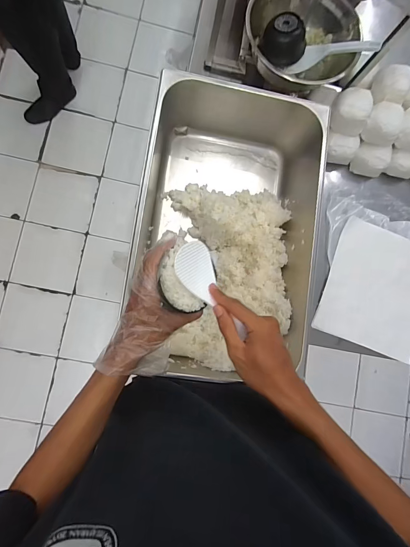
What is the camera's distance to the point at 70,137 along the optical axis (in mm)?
1467

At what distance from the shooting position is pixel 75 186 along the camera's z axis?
147.3 cm

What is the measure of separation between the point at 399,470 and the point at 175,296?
6.046 feet

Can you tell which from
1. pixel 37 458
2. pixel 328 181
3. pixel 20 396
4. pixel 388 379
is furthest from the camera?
pixel 388 379

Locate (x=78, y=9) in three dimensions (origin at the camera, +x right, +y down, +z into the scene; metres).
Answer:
(-0.680, -1.412, 1.529)

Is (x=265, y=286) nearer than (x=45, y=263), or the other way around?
(x=265, y=286)

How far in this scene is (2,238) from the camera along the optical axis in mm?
1400

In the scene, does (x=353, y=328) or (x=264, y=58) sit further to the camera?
(x=353, y=328)

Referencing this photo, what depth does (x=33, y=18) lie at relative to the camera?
99.3 cm

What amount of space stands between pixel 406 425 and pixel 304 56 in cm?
179.6

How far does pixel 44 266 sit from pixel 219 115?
47.45 inches

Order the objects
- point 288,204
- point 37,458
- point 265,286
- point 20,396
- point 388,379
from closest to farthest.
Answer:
point 37,458, point 265,286, point 288,204, point 20,396, point 388,379

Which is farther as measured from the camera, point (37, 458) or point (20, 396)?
point (20, 396)

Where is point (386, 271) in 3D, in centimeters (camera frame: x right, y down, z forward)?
(41.3, -0.6, 69.3)

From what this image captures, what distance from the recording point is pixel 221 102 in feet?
1.935

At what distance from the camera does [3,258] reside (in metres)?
1.404

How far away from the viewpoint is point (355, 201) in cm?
71.2

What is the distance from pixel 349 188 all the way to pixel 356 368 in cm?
120.0

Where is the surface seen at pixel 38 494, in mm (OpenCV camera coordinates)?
(-190, 251, 331)

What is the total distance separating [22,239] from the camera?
4.678 feet

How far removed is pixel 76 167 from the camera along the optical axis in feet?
4.851

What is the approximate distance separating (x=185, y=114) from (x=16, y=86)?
1.392 meters

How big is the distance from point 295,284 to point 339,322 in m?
0.190
